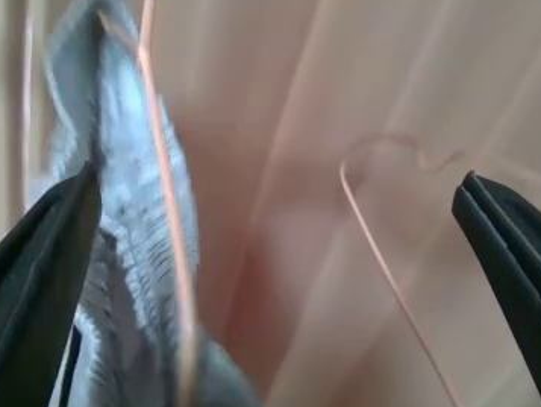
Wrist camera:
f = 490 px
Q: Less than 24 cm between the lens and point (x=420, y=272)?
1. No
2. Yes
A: 1
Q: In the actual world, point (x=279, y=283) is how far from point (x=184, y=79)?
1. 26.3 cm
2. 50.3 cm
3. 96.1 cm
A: 1
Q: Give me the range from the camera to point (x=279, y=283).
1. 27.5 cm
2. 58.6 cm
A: 2
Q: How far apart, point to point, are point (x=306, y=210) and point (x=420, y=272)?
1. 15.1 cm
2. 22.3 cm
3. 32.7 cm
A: 1
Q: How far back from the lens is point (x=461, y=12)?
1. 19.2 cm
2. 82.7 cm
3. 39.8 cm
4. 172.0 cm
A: 3
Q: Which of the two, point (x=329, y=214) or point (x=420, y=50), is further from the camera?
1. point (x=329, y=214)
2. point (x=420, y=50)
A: 1
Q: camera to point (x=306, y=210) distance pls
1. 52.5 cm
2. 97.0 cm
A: 1
